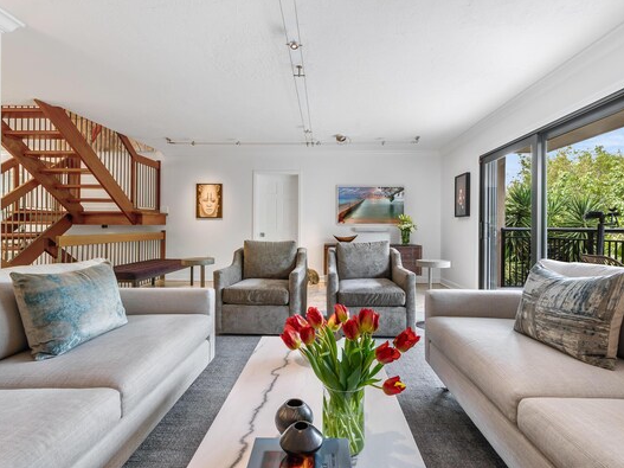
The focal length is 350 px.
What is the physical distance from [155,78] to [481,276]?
456 cm

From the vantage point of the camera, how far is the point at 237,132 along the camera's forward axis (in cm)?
517

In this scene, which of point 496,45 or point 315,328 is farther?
point 496,45

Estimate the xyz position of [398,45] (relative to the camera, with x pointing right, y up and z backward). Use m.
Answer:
(0.66, 1.44, -2.64)

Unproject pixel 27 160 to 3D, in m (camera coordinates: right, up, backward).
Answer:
(-3.61, 0.94, -4.49)

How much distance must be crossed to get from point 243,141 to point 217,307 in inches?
131

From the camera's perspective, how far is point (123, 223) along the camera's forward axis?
5.61 metres

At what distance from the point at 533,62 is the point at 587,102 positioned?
535 millimetres

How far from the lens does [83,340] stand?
1.69 metres

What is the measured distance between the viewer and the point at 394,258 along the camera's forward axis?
3.73 metres

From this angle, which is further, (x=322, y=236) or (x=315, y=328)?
(x=322, y=236)

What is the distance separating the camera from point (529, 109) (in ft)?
11.6

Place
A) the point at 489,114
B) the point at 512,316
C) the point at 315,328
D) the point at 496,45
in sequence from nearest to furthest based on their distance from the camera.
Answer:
the point at 315,328 → the point at 512,316 → the point at 496,45 → the point at 489,114

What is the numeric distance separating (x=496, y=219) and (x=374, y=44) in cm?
309

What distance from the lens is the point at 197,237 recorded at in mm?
6496

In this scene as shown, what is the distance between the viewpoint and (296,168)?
6.38 meters

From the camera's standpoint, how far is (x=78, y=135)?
14.2 feet

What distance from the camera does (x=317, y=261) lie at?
6.38 meters

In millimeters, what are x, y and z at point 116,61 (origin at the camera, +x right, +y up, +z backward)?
(-1661, 1472, -2977)

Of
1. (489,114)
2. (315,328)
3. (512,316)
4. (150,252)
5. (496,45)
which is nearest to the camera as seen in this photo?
(315,328)

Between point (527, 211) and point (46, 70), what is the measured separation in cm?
508

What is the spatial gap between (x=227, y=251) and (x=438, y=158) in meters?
4.23

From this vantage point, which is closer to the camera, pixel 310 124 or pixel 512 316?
pixel 512 316
